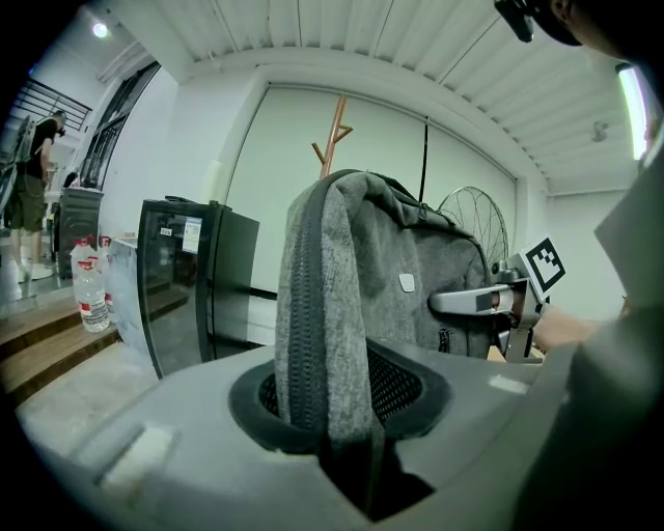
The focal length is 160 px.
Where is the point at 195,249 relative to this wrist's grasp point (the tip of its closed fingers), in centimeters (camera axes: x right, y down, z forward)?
(-44.8, -9.8, 29.3)

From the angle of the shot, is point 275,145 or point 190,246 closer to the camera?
point 190,246

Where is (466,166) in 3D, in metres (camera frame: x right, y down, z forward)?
(1.515, -1.113, 1.300)

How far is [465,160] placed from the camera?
129.0cm

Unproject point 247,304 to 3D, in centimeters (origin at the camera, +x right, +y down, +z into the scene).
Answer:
(-47.7, 22.7, 78.7)

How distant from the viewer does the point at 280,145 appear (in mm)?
1173

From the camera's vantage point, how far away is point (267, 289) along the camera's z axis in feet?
4.321

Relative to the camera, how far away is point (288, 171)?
3.972 feet

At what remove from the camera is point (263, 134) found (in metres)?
1.142

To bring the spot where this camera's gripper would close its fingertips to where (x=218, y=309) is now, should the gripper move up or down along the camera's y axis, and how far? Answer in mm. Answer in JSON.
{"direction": "down", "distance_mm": 119}

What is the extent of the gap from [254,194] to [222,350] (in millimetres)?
1204

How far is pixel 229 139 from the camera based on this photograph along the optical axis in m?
0.980

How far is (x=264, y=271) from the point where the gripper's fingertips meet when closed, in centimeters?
133.6

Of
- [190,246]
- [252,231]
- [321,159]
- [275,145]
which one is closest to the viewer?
[190,246]

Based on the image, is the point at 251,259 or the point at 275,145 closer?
the point at 251,259

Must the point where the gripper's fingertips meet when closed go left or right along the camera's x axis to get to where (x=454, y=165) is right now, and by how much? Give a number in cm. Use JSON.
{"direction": "right", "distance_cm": 131.6}

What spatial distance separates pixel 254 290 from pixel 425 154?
214.7 centimetres

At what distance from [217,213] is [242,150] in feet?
4.126

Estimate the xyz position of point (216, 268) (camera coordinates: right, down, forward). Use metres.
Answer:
(-0.397, 0.016, 0.458)

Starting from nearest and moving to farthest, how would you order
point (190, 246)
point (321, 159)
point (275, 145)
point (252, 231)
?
point (190, 246)
point (321, 159)
point (252, 231)
point (275, 145)

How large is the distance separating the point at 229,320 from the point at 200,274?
28.5cm

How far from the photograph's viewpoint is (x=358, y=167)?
124.4 centimetres

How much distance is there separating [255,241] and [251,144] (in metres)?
1.112

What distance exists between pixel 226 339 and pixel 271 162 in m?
1.378

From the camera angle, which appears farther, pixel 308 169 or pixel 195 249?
pixel 308 169

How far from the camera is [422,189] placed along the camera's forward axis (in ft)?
4.267

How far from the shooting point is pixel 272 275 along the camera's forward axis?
1305mm
